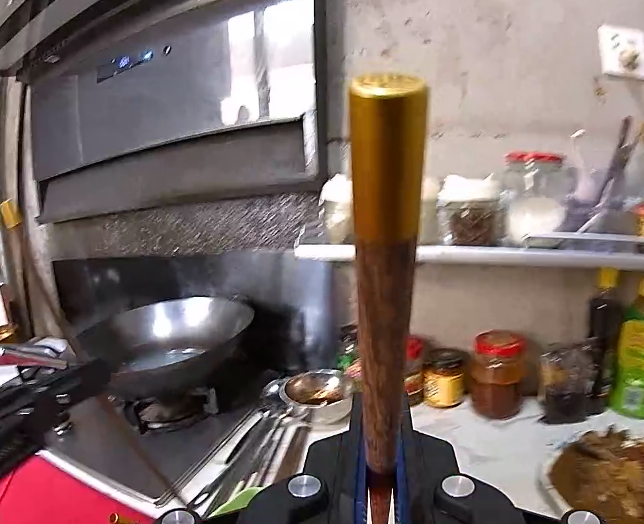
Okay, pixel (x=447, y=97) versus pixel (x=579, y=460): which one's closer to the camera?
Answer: Pixel (x=579, y=460) is the nearer one.
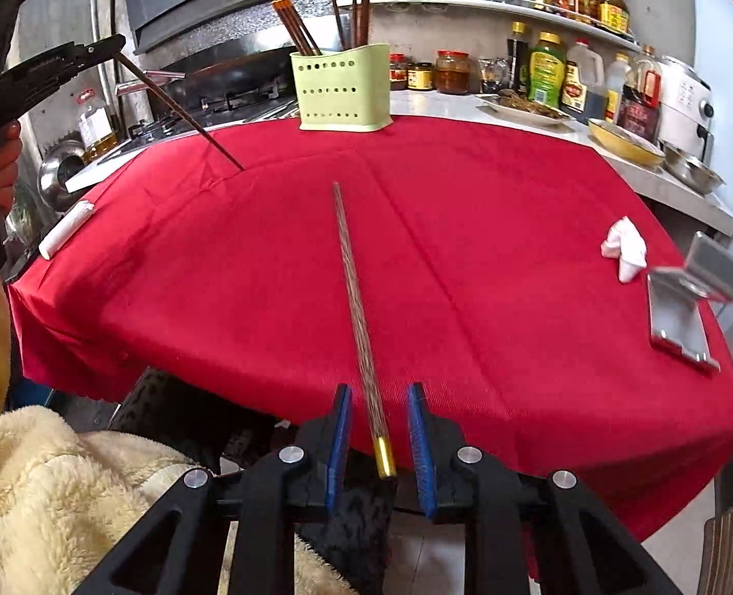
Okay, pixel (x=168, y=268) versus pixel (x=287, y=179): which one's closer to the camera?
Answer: Pixel (x=168, y=268) is the nearer one.
